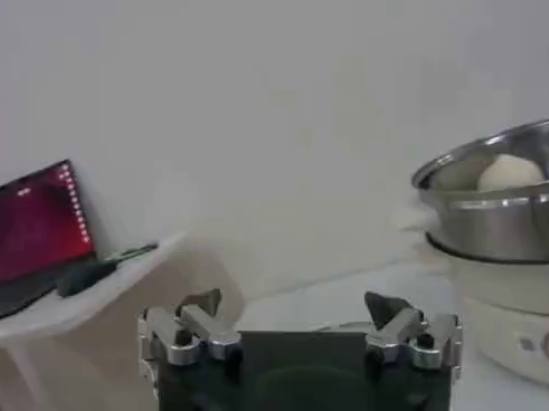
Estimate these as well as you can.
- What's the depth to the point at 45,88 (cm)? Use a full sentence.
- The distance between the lens and the point at 45,88 is 84.3 centimetres.
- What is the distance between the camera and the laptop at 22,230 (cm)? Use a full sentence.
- Seen from the camera, the laptop at 22,230 lies at a depth of 90.3 centimetres.
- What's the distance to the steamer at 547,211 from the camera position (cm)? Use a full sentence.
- The camera sees the steamer at 547,211 at a depth of 29.3 centimetres.
